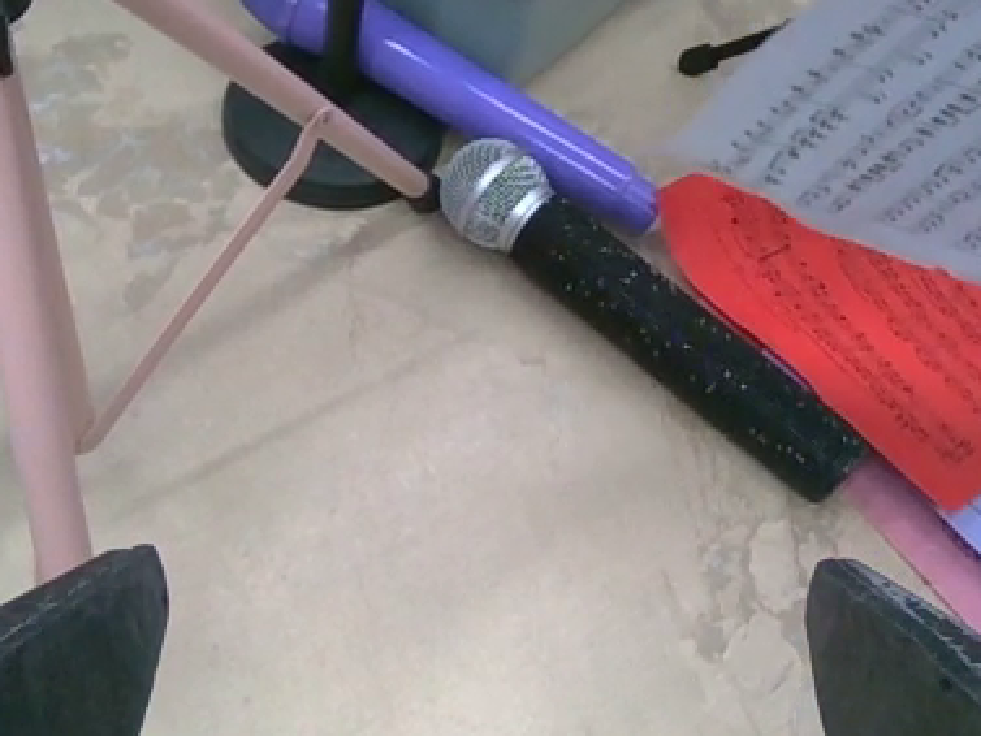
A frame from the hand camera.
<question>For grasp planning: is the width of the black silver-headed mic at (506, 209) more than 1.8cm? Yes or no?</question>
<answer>yes</answer>
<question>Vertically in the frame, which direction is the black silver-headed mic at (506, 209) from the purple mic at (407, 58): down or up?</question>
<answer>down</answer>
